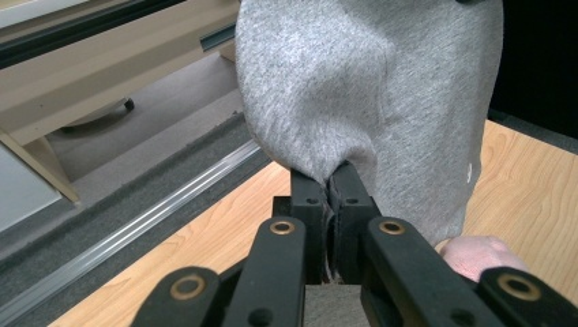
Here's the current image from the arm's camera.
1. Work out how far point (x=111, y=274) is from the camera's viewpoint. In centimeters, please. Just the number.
102.6
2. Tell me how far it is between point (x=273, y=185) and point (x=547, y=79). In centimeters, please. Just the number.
120.3
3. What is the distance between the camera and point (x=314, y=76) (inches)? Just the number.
3.8
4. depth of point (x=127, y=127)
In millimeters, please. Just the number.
1548
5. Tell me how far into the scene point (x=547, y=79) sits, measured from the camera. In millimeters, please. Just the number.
1079
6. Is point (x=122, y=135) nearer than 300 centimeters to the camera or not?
yes
